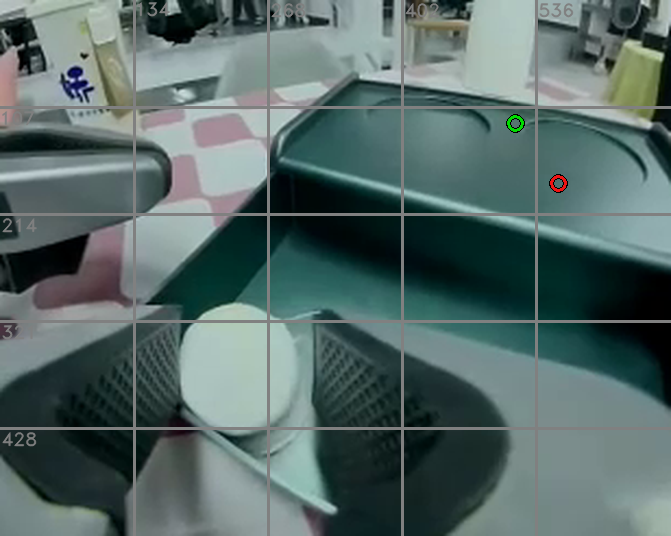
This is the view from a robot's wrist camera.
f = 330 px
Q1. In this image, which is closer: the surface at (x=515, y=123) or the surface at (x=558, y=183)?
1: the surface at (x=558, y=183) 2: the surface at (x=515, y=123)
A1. 1

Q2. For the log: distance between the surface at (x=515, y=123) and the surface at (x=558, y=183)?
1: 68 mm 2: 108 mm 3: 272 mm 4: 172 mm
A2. 1

